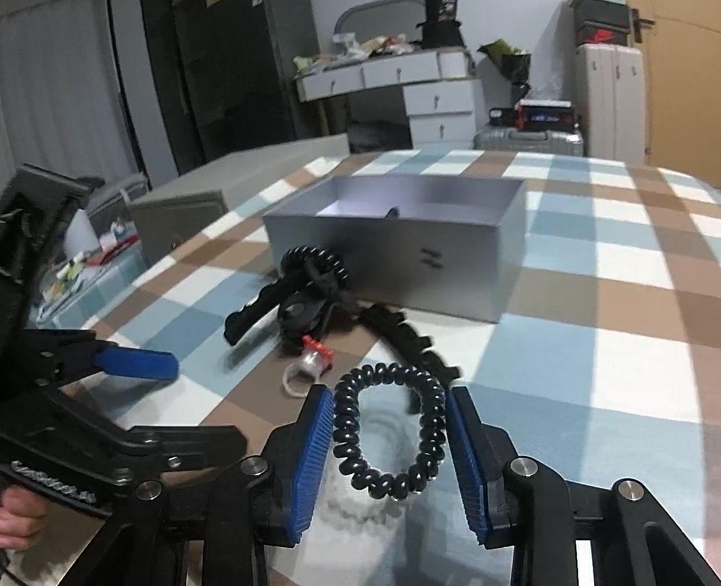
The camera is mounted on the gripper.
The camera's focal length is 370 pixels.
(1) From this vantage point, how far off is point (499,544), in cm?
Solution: 6.1 centimeters
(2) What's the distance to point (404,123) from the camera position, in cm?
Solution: 204.8 centimeters
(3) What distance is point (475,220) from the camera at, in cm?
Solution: 28.1 centimeters
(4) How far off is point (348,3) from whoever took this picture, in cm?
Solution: 177.5 centimeters
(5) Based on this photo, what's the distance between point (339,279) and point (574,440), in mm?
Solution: 166 millimeters
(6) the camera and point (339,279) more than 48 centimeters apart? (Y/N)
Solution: N
